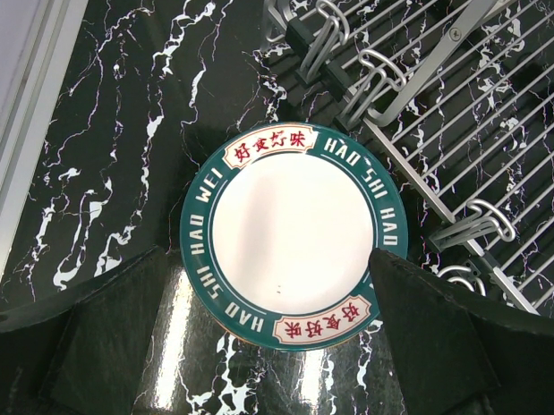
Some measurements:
Looking at this photo, what's the depth of point (448,148)? In mm, please. Number only.
Answer:
408
Looking at this photo, what's the depth of point (214,53)? In mm, please. Number only.
Answer:
410
Looking at this photo, what's the depth of point (409,93)? In mm, please. Number only.
Answer:
258
Looking at this photo, what's the depth of point (353,361)? In mm, please. Number only.
Answer:
354
Looking at this photo, what's the depth of point (63,151)? In mm, please. Number only.
Answer:
374
Looking at this photo, what's the depth of point (172,334)? In mm, please. Number only.
Answer:
346
Is point (209,339) less than 100 mm from the camera?
Answer:
No.
Can you measure point (63,151) to point (448,148)? In mm, please. Number only.
Answer:
434
